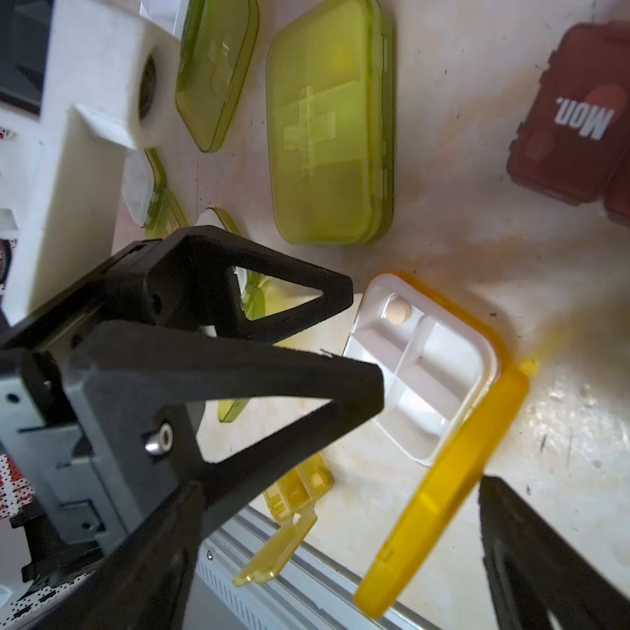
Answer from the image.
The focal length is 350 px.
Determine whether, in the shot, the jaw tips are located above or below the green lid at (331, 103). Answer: below
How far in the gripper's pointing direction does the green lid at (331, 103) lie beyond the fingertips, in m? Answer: 0.115 meters
